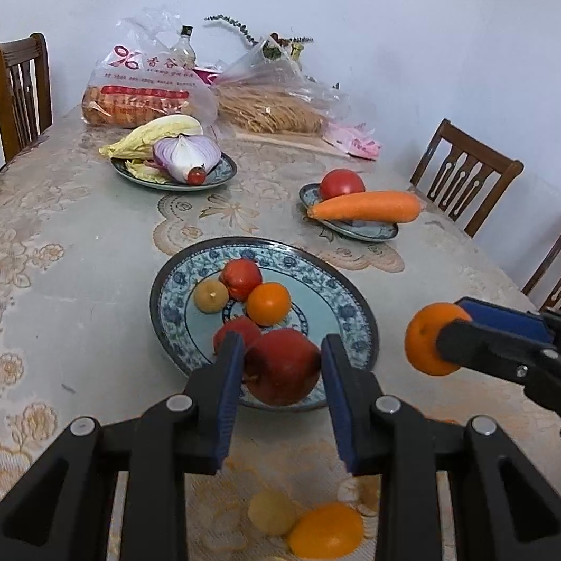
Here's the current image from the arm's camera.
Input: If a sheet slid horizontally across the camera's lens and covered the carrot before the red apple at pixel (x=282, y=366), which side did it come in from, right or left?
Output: Right
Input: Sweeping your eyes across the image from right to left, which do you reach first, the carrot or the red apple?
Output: The carrot
